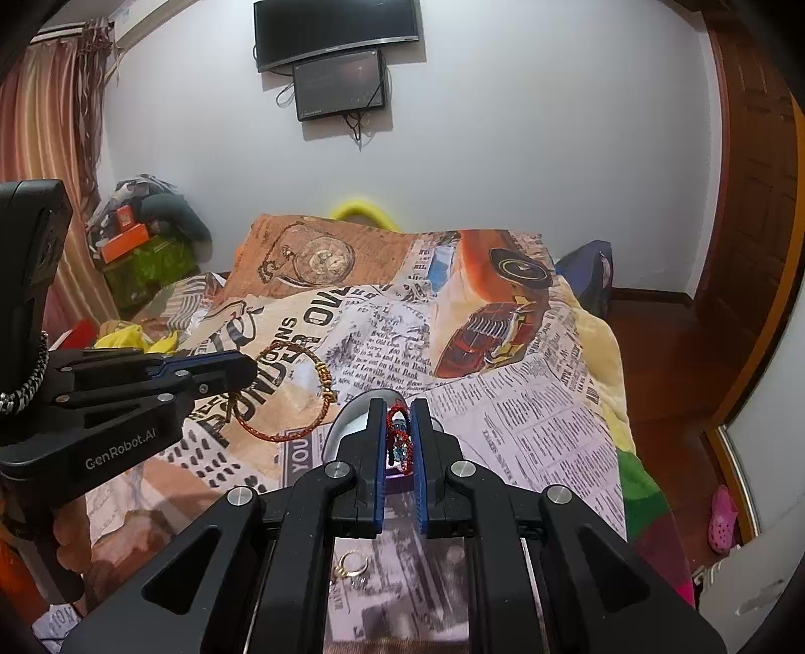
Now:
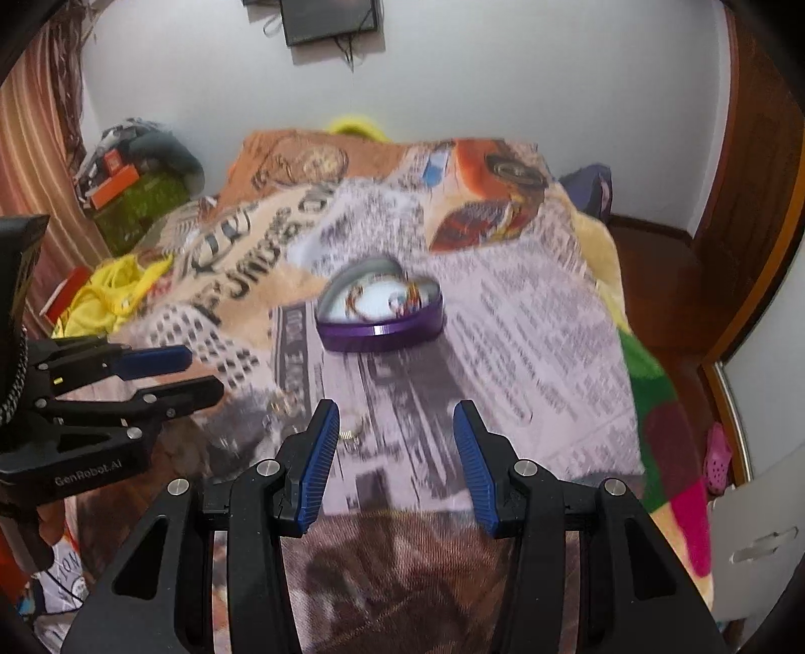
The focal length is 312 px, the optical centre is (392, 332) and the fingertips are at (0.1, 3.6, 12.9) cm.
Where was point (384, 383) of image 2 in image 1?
[388, 527]
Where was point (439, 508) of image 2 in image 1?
[437, 639]
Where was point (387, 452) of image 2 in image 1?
[391, 590]
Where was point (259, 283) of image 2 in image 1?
[266, 403]
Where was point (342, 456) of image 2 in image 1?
[349, 590]
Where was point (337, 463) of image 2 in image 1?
[344, 597]
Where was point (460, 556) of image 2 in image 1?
out of view
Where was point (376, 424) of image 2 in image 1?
[380, 566]
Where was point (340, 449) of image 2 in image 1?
[347, 584]
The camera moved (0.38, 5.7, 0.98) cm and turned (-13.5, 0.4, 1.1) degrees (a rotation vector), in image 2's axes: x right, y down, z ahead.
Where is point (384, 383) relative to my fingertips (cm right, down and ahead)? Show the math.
Same point in image 1: (388, 527)
Lens distortion: too large to triangulate
Depth ≈ 21.4 cm
Right of the camera = (x - centre x) · depth / focal length = (384 - 392) · 21.4 / 312 = -0.5 cm
Down from the camera = (y - centre y) · depth / focal length = (383 - 332) · 21.4 / 312 = 3.5 cm
From the fingertips = (right, down, depth) - fingertips = (-0.5, 3.5, 21.4) - (0.1, 3.6, 12.9) = (-0.6, -0.1, 8.5) cm
Between the fingers? no
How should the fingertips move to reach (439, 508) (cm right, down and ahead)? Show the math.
Same point in image 1: (437, 639)
Lens distortion: too large to triangulate
Depth ≈ 14.4 cm
Right of the camera ≈ 2.5 cm
Down from the camera ≈ 9.3 cm
From the fingertips = (right, down, depth) - fingertips = (2.5, 9.3, 14.4) - (0.1, 3.6, 12.9) = (2.4, 5.7, 1.5) cm
Between the fingers? no
